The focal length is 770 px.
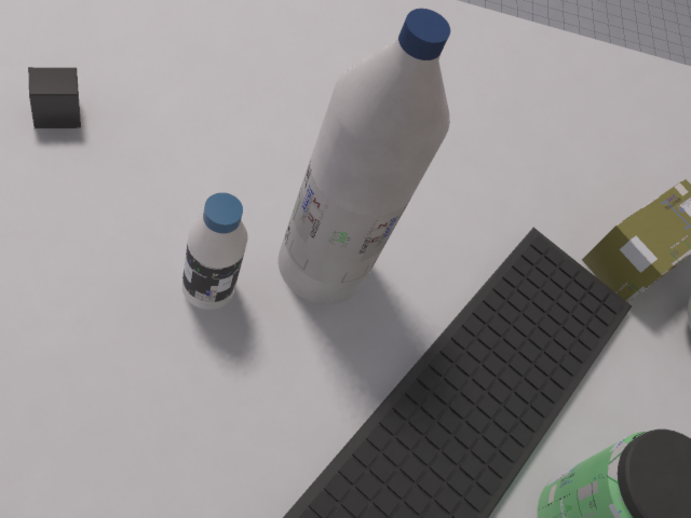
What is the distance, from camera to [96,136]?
2.495 ft

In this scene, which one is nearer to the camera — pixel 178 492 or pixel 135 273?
pixel 178 492

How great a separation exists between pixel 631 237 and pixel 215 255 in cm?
41.7

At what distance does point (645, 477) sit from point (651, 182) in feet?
1.515

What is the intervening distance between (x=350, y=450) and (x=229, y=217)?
0.725ft

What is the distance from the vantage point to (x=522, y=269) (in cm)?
78.5

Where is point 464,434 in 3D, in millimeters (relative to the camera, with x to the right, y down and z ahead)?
(105, 154, 679)

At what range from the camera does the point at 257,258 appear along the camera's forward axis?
0.736m

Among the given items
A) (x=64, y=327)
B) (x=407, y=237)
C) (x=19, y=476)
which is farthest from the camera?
(x=407, y=237)

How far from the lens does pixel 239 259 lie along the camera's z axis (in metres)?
0.639

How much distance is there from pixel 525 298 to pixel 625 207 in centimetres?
21.1

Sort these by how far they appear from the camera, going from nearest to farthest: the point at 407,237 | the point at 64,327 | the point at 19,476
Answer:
the point at 19,476 → the point at 64,327 → the point at 407,237

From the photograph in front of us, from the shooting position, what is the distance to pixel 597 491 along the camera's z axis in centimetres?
58.3

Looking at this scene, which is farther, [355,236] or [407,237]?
[407,237]

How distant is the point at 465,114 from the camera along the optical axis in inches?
35.41

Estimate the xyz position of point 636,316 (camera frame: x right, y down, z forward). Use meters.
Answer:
(0.306, 0.061, 0.812)

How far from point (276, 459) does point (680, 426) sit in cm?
40.2

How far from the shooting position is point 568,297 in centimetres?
78.2

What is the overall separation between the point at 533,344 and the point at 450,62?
0.379m

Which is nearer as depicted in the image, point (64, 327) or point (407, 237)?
point (64, 327)

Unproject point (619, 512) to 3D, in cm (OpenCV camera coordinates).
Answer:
(19.9, 18.4, 56.1)

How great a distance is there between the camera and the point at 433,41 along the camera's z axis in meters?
0.484

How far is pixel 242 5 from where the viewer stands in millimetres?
899
